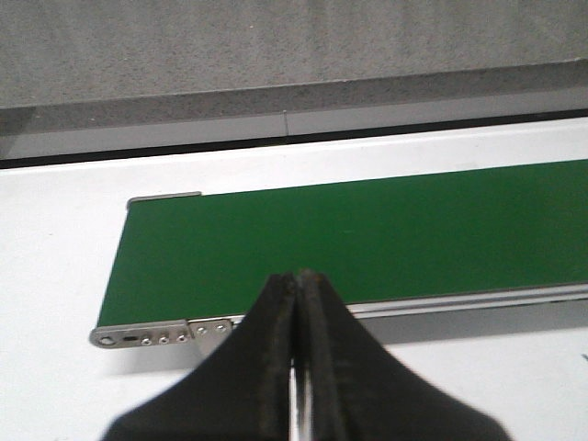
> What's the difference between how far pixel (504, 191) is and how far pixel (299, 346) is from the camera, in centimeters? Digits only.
34.0
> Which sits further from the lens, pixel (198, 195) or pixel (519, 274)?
pixel (198, 195)
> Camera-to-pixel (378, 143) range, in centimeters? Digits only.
62.9
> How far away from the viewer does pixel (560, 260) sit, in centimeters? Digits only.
38.2
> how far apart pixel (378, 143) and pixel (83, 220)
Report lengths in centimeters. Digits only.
39.6
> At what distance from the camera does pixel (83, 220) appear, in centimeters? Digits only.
55.6
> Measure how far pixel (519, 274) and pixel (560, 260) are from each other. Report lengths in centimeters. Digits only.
4.0
